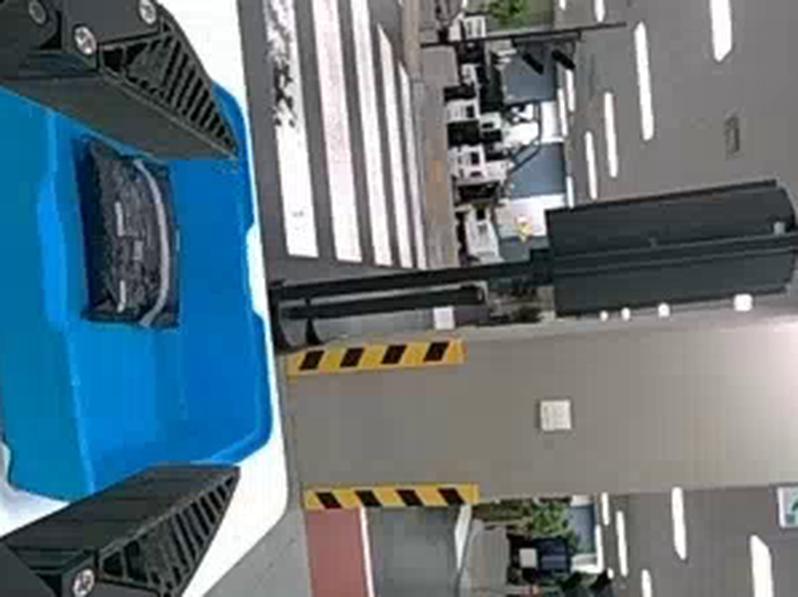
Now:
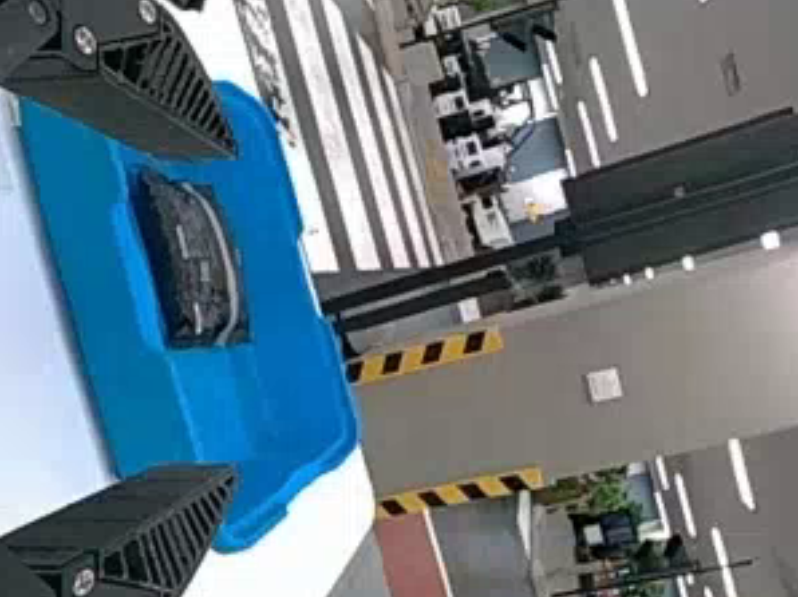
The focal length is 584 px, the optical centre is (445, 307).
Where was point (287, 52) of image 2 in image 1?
[305, 31]
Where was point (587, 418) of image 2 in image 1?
[533, 446]
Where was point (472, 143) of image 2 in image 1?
[476, 153]
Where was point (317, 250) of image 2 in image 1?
[299, 233]
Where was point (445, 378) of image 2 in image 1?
[401, 382]
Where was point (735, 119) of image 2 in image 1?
[730, 178]
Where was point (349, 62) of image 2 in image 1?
[366, 51]
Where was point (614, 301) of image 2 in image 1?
[579, 335]
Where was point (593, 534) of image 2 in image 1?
[528, 556]
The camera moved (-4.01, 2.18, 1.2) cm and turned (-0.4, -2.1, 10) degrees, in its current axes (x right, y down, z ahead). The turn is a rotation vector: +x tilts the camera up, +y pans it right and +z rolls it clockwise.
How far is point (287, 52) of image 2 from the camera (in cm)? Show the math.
Match in image 1: (305, 31)
Lens distortion: small
With the camera's turn undone = (305, 31) rotated by (0.4, 2.1, -10) degrees = (281, 55)
Parallax in x = 281 - 287 = -6 px, too small to triangulate
Estimated depth ≈ 295.3 cm
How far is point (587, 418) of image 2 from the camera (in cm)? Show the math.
Match in image 1: (533, 446)
Lens distortion: small
With the camera's turn undone = (533, 446) rotated by (0.4, 2.1, -10) degrees = (577, 423)
Parallax in x = 577 - 587 = -10 px
Pixels from centre = 577 - 445 = 132 px
Depth = (focal length · move right - pixels from centre · move ahead) / parallax = (584 · (-4.01) - 132 · 1.2) / (-10) = (-2341.84 - 158.4) / (-10) = -2500.24 / (-10) = 250.0 cm
